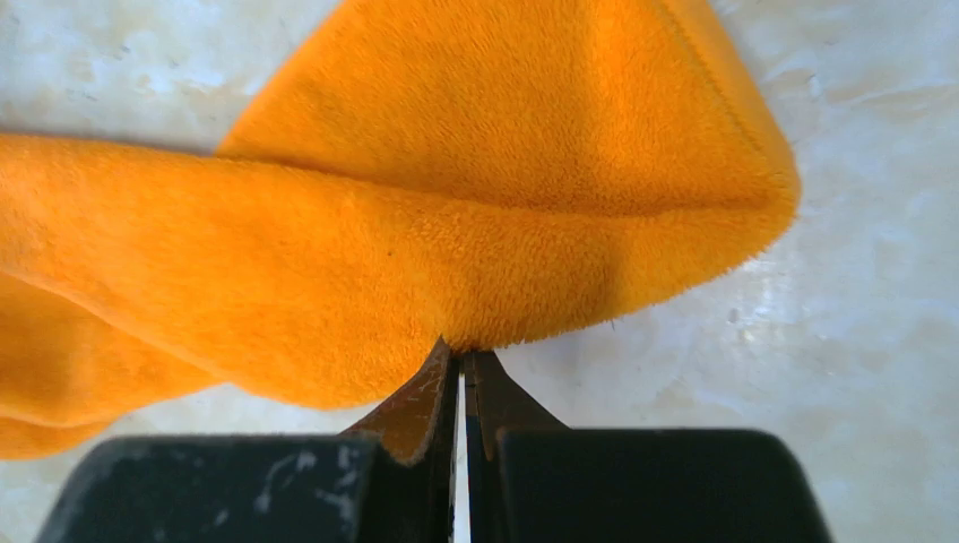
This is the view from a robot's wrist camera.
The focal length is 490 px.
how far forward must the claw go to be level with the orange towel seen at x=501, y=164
4.1 cm.
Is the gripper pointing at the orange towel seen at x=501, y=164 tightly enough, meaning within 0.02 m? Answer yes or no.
No.
